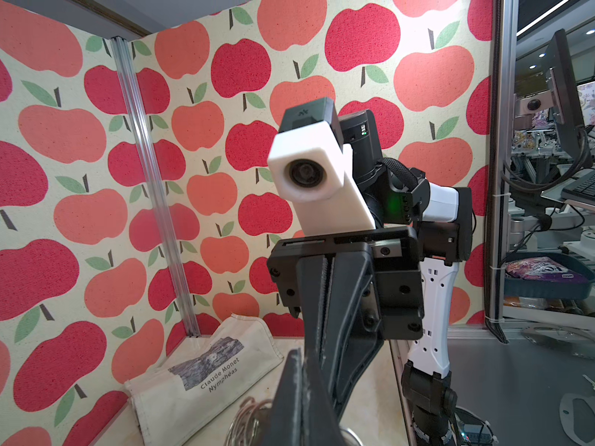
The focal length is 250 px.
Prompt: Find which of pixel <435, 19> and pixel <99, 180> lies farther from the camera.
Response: pixel <99, 180>

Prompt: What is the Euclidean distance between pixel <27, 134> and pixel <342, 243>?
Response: 78.1 cm

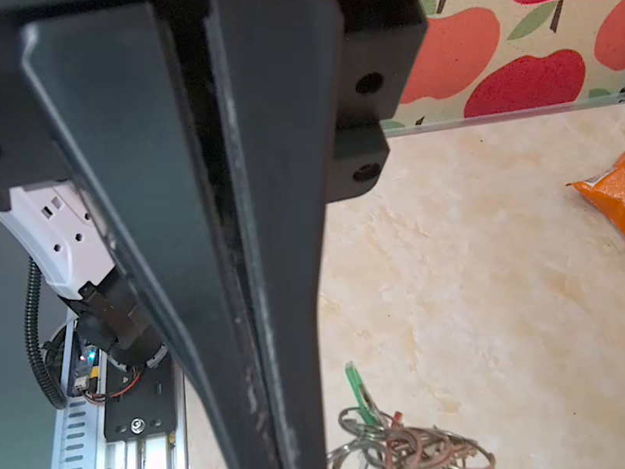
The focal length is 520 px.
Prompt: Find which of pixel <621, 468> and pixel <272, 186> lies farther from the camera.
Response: pixel <621, 468>

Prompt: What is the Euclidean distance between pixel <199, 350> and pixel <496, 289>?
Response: 58.4 cm

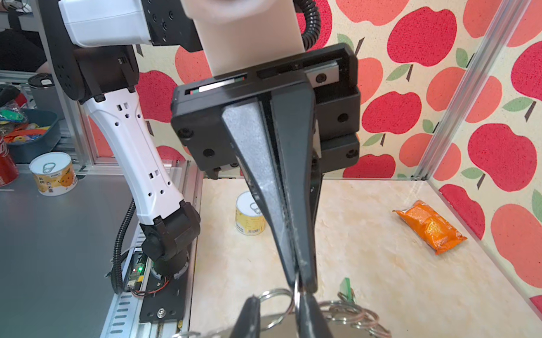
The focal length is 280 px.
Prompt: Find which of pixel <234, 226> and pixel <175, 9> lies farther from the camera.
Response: pixel <234, 226>

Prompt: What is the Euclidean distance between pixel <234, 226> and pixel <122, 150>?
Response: 32.0 cm

